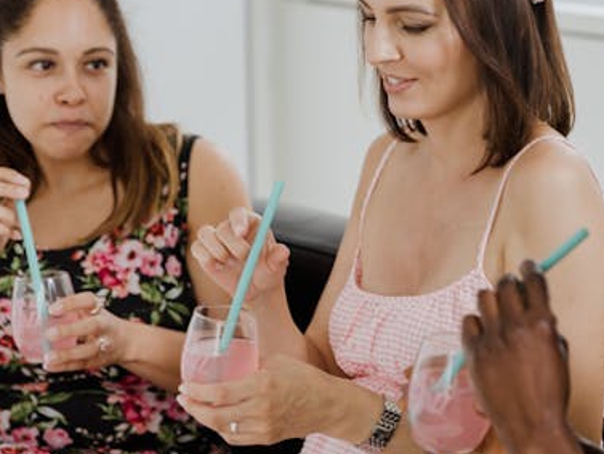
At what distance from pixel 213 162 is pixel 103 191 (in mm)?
171

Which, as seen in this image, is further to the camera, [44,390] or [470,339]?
[44,390]

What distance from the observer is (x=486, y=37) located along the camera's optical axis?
1.90 m

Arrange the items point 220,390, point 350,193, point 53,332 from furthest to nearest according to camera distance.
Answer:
point 350,193, point 53,332, point 220,390

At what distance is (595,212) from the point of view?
1.83 meters

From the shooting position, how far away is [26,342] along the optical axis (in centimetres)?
213

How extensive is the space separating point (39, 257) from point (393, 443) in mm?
772

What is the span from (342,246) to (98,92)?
18.9 inches

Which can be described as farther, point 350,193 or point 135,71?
point 350,193

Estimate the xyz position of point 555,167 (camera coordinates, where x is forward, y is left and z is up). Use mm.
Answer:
(1852, -285, 67)

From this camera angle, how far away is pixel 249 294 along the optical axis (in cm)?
206

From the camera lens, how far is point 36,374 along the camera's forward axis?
233cm

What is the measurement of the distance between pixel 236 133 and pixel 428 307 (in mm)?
2654

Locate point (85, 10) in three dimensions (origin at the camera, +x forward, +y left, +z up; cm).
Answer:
(238, 32, 32)

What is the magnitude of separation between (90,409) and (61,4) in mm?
588

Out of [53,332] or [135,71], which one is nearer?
[53,332]

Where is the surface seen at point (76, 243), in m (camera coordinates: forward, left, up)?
(2.38, 0.33, -0.02)

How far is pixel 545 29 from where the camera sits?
1963 millimetres

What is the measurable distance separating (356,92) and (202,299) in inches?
76.4

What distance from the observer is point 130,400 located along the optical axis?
2.32m

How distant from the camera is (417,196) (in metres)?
2.05

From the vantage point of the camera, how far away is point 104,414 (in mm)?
2310

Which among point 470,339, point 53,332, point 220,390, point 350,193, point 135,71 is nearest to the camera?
point 470,339
